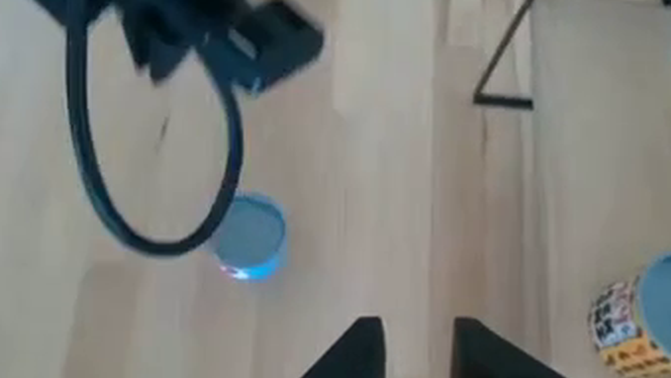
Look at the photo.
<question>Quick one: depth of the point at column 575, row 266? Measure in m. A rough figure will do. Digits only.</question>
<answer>0.39</answer>
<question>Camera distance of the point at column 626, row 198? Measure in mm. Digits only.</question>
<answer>413</answer>
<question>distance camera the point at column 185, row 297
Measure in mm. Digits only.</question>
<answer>513</answer>
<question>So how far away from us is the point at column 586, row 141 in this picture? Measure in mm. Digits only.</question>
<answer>428</answer>
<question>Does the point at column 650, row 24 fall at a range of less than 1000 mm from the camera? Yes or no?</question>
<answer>yes</answer>
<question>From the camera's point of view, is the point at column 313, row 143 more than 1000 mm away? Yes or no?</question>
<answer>no</answer>
